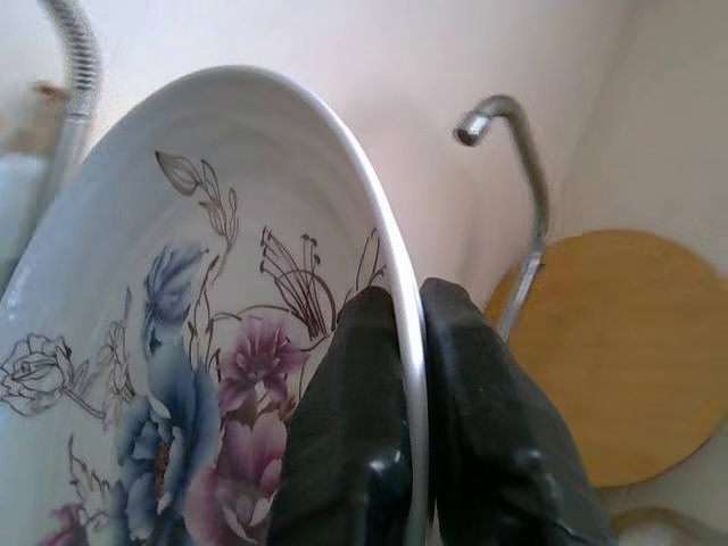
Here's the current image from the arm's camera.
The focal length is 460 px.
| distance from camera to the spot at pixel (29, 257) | 18.0 cm |
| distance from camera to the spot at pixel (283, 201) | 13.4 cm |
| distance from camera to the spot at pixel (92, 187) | 17.4 cm |
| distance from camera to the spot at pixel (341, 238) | 11.6 cm |
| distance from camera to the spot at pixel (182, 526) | 13.0 cm |
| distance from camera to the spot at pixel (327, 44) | 46.3 cm |
